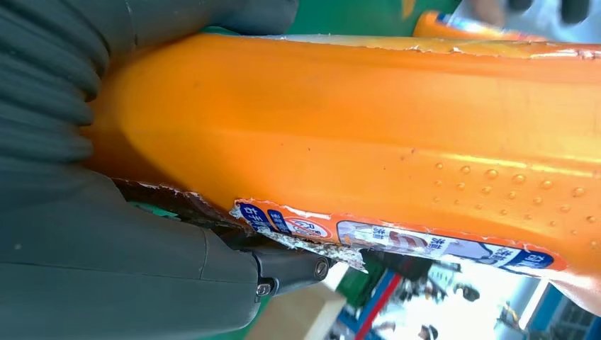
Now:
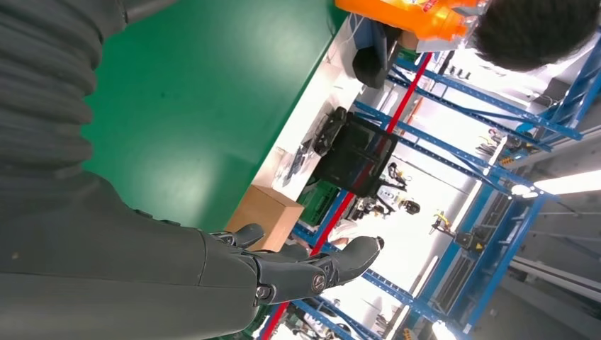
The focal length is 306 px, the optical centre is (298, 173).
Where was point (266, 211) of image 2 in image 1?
[303, 305]
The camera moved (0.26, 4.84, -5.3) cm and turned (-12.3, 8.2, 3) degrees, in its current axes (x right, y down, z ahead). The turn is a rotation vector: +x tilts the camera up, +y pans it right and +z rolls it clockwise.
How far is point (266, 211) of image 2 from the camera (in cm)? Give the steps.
Same point in image 1: (303, 305)
Lens distortion: small
Corrected for the turn = (303, 305) rotated by (12.3, -8.2, -3) degrees = (265, 234)
Parallax in y = 234 - 211 = 23 px
Pixels from centre = 234 - 173 = 61 px
Depth = (focal length * move down - pixels from centre * move ahead) / parallax = (306 * 4.84 - 61 * (-5.3)) / 23 = (1481.04 - (-323.3)) / 23 = 1804.34 / 23 = 78.4 cm
